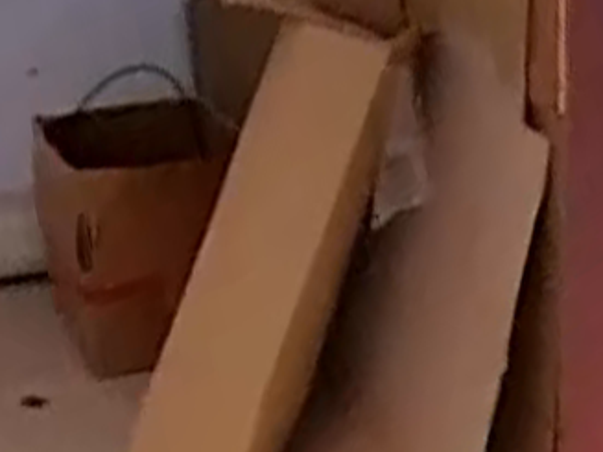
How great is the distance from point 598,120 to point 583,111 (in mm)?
28

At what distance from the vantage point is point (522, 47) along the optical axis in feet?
4.401

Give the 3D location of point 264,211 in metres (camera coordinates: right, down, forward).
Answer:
(-0.038, -0.015, 1.488)

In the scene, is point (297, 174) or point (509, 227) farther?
point (297, 174)

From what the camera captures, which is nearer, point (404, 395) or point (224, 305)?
point (404, 395)

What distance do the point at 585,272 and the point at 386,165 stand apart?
0.683ft

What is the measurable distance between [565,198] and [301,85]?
274mm

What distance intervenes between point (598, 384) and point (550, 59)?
0.342m

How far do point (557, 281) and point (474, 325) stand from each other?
3.54 inches

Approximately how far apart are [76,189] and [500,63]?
0.658 metres

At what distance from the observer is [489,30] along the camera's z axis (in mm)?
1337

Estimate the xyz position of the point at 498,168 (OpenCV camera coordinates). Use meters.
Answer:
(0.175, -0.051, 1.329)

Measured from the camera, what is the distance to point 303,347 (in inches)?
55.62

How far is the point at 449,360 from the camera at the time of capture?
135.9 cm

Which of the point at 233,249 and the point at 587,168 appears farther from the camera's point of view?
the point at 233,249

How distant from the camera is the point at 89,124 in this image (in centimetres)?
243.3

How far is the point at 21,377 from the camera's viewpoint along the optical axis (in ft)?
6.639

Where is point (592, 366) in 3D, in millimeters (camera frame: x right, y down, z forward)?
(279, 135, 1434)

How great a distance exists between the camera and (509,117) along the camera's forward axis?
135.3cm

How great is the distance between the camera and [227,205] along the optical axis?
4.787 ft

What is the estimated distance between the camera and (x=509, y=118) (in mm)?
1346
